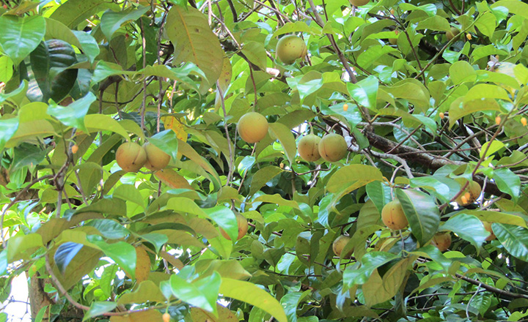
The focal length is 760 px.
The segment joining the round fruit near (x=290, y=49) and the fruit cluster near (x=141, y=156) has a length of 0.48m.
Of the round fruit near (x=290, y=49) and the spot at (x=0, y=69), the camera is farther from the round fruit near (x=290, y=49).
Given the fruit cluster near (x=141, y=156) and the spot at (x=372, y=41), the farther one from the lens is the spot at (x=372, y=41).
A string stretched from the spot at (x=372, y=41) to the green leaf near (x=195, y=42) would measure 0.61m.
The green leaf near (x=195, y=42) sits 1.55m from the camera.
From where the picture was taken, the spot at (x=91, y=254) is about 1.28m away.
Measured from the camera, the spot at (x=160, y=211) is 1.31m away.
